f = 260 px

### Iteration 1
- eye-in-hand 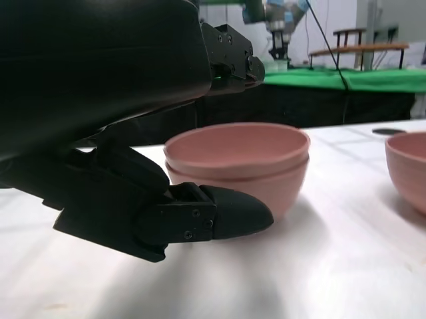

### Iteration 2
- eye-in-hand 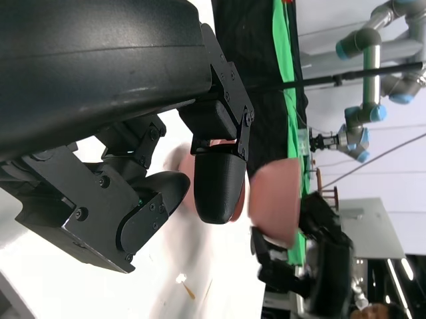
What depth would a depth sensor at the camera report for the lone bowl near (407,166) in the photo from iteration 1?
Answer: 21.3 centimetres
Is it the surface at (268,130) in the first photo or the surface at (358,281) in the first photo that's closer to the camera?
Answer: The surface at (358,281) in the first photo
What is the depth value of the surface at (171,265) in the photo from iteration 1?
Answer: 18.9 centimetres
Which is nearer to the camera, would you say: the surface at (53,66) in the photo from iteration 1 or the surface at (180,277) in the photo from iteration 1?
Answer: The surface at (53,66) in the photo from iteration 1
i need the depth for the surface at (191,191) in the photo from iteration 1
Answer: 11.3 centimetres
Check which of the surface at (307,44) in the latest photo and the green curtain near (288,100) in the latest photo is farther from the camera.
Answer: The surface at (307,44) in the latest photo
